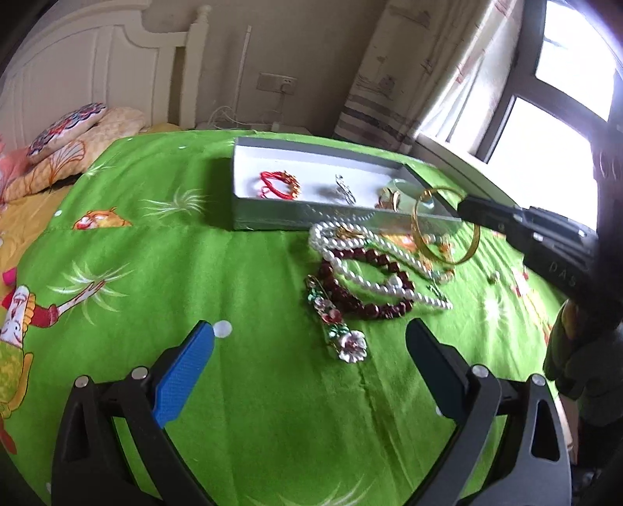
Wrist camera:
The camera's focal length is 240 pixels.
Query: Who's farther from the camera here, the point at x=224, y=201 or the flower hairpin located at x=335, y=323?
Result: point at x=224, y=201
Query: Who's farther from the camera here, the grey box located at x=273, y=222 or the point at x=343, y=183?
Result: point at x=343, y=183
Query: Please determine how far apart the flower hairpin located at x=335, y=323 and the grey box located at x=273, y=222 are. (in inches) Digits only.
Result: 4.1
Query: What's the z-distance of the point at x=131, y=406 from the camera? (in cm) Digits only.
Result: 4.7
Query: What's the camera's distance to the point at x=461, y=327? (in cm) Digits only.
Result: 18.5
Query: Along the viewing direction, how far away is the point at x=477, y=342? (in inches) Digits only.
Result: 6.9
